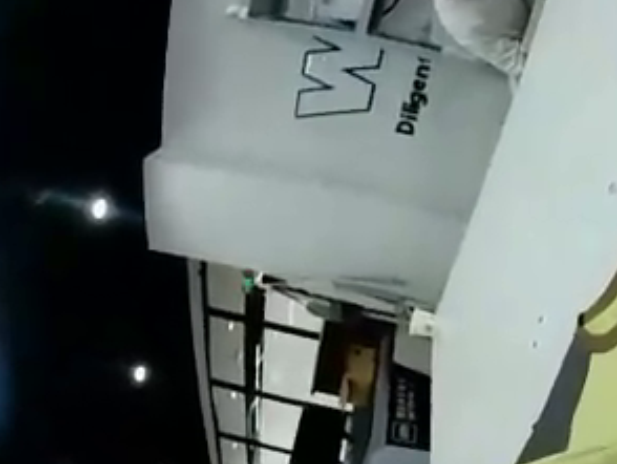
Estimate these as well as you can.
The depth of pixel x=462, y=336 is 92.7 cm.
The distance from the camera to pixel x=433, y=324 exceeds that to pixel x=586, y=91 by 66.7 cm.
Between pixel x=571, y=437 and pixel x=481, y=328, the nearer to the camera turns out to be pixel x=571, y=437.
